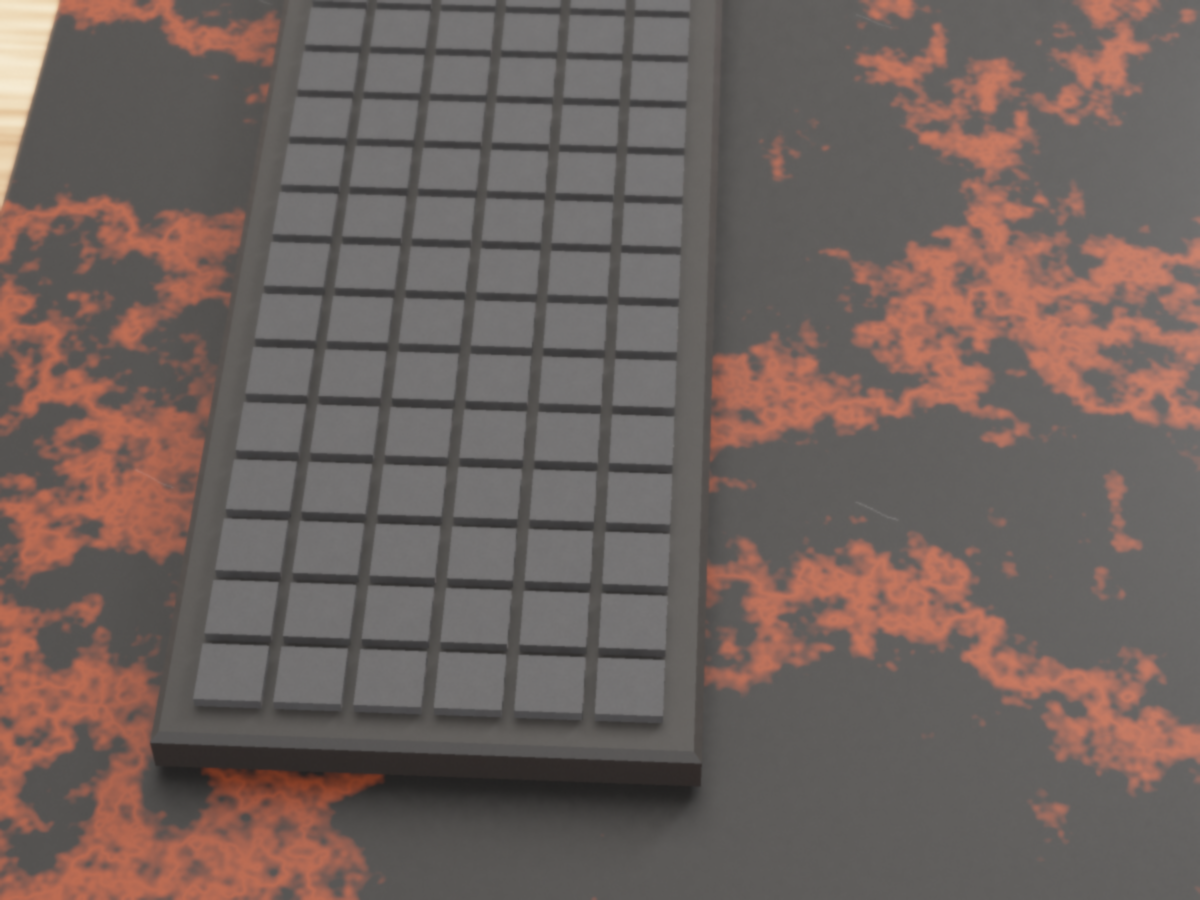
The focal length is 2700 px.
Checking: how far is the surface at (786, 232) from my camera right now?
75.8 centimetres.
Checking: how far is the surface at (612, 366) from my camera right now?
70.8 centimetres.
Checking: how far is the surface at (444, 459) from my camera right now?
68.5 centimetres.
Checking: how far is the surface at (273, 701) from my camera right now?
63.8 centimetres.
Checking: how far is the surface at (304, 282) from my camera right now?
72.3 centimetres.
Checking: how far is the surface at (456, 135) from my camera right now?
75.8 centimetres.
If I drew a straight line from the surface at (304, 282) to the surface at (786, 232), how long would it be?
13.7 centimetres.
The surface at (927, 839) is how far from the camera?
63.3 centimetres.
